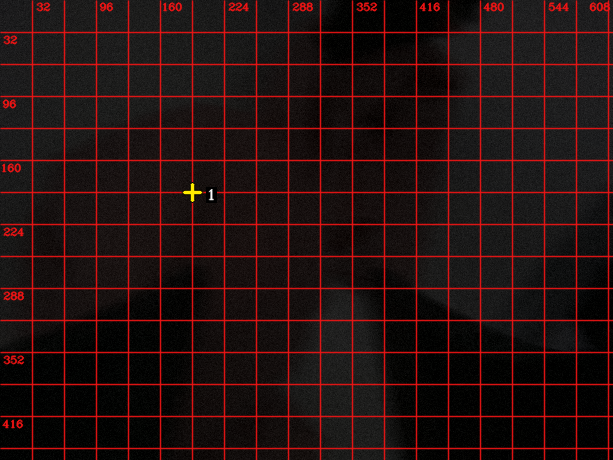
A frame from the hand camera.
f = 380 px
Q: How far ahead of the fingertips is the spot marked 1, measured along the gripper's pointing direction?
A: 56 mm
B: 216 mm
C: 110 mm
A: A
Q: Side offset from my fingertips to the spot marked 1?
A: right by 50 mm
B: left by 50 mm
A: B
